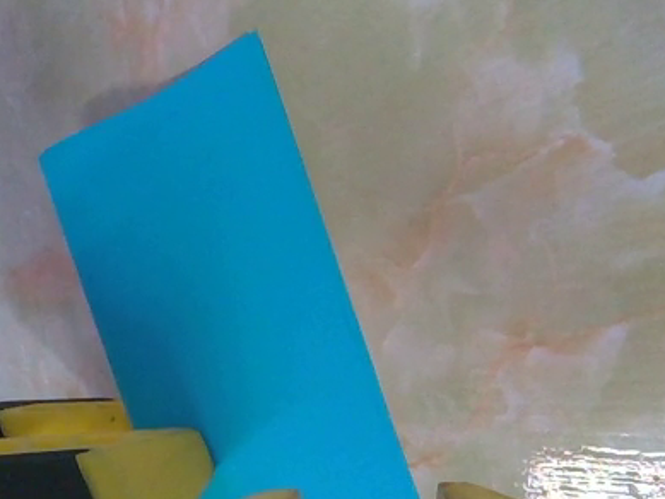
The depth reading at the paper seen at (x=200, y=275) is 18 centimetres.
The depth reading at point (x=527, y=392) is 13 centimetres.
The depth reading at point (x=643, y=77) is 10 centimetres.
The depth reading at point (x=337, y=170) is 15 centimetres.
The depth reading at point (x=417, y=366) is 15 centimetres.
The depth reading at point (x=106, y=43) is 20 centimetres.
